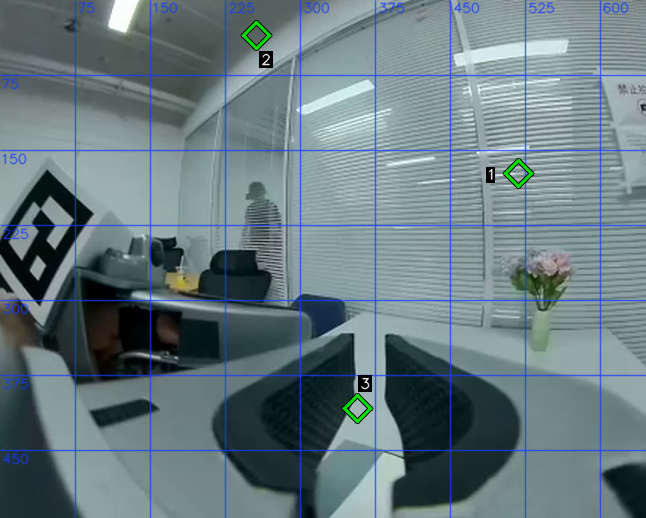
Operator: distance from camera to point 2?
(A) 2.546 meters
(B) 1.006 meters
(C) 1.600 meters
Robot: (C) 1.600 meters
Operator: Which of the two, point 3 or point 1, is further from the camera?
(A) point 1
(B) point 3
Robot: (A) point 1
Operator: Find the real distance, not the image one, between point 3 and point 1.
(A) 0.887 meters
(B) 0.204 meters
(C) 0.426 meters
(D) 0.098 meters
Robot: (A) 0.887 meters
